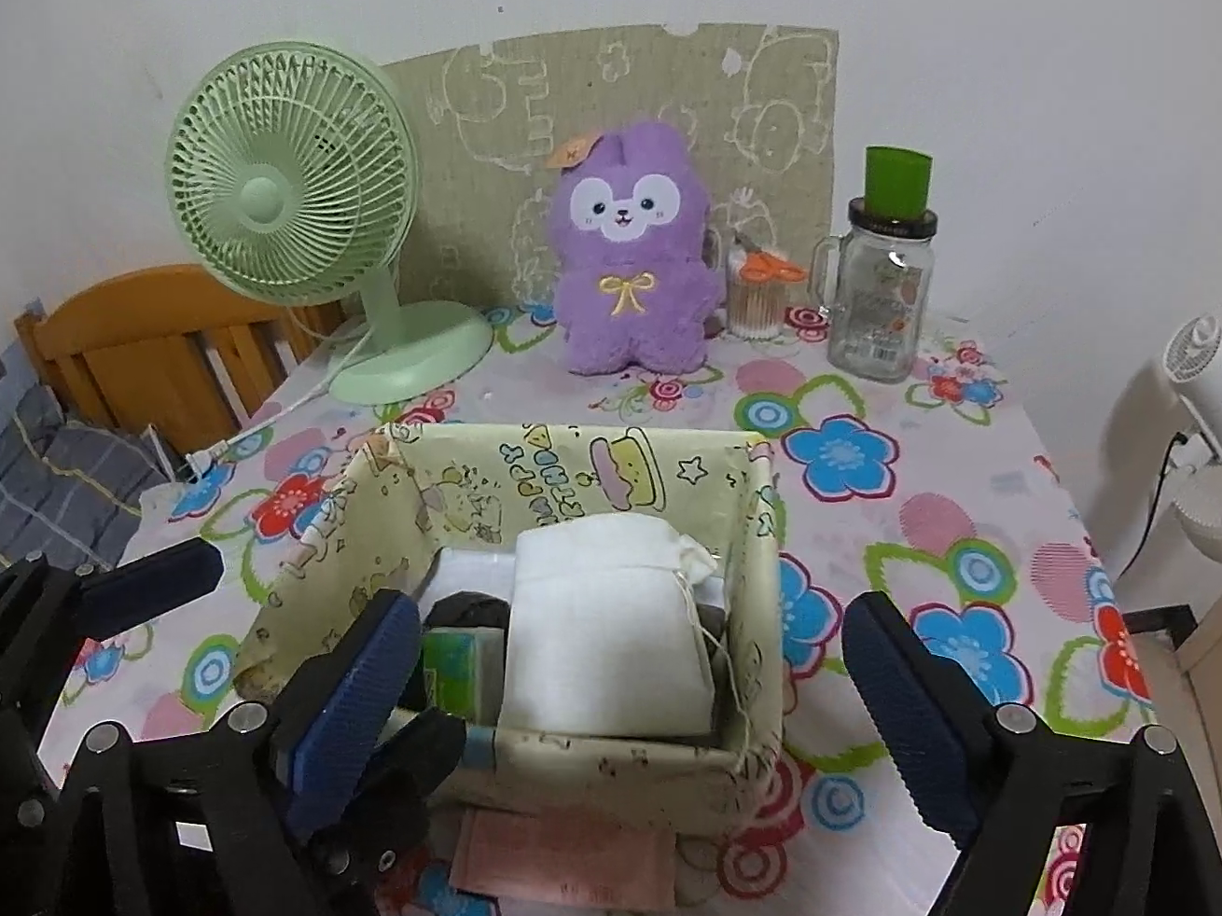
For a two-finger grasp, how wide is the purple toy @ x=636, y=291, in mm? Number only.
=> 120
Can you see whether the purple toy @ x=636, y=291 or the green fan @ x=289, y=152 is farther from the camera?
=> purple toy
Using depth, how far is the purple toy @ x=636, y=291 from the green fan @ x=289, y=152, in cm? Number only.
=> 28.4
